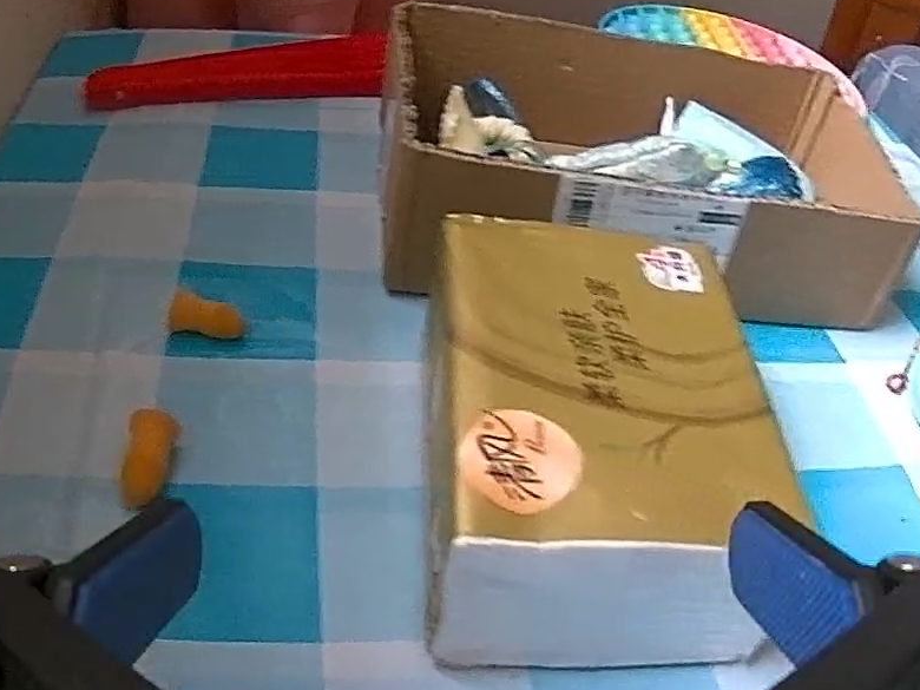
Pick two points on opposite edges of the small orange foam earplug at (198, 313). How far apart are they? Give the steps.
True span ≈ 3.0 cm
Edge pixels: (167, 307), (246, 322)
Span in pixels = √((246 - 167)² + (322 - 307)²) = 80 px
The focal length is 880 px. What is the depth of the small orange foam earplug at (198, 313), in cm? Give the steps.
Depth = focal length · true span / span in pixels = 880 · 3.0 / 80 = 33.0 cm
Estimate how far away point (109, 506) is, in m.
0.247
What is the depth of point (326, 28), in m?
0.585
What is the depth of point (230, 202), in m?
0.378
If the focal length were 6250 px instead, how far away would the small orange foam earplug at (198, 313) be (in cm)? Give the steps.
Depth = focal length · true span / span in pixels = 6250 · 3.0 / 80 = 234.4 cm
